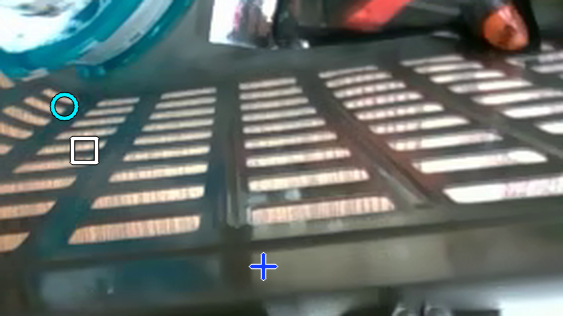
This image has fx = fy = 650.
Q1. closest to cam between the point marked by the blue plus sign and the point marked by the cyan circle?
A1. The point marked by the blue plus sign.

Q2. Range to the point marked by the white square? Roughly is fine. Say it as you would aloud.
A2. Two hundred two millimetres.

